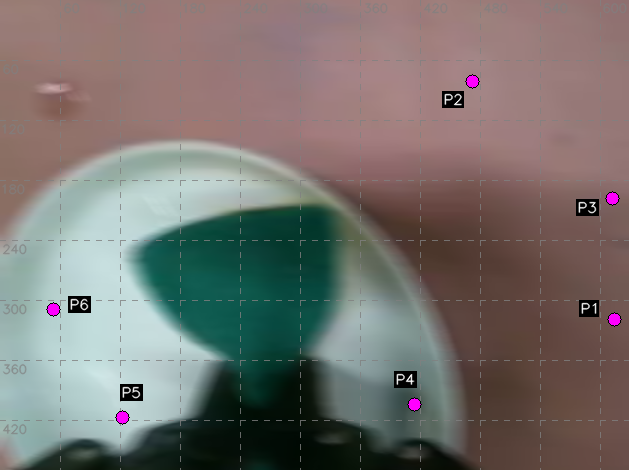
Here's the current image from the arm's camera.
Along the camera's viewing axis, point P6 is 7.5 in out.
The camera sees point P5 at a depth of 7.6 in.
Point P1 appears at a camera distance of 5.7 in.
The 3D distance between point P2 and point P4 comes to 4.2 in.
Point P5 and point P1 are 7.4 in apart.
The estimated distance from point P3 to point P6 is 8.2 in.
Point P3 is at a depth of 5.5 in.
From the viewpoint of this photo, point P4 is 6.2 in away.
